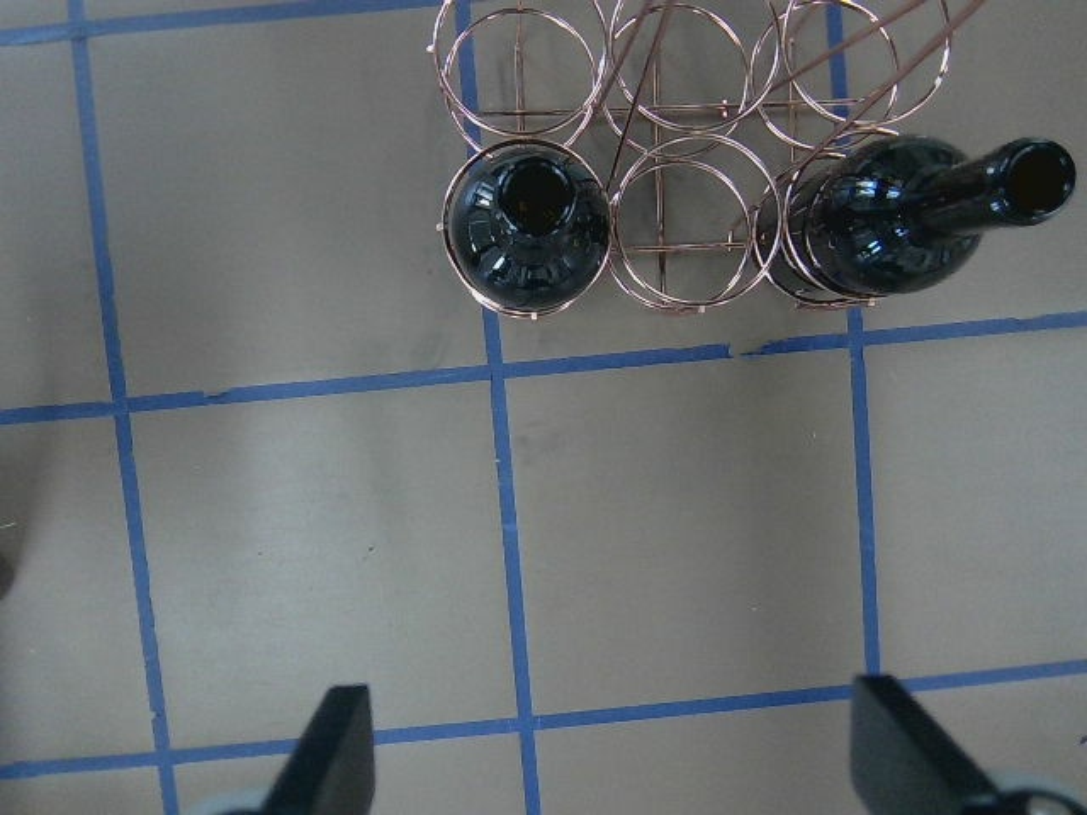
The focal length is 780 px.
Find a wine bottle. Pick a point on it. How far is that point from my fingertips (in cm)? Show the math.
Where the fingertips would meet: at (606, 697), depth ≈ 16.0 cm
Wine bottle: at (895, 213), depth ≈ 33.4 cm
Ahead = object depth - fingertip depth = 33.4 - 16.0 = 17.4 cm
Right of the fingertips ≈ 13.5 cm
Down from the fingertips ≈ -14.1 cm
Straight-line distance = √(ahead² + right² + down²) = √(17.4² + 13.5² + (-14.1)²) = 26.1 cm
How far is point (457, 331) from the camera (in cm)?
51.2
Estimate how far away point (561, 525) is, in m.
0.523
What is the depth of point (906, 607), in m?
0.533
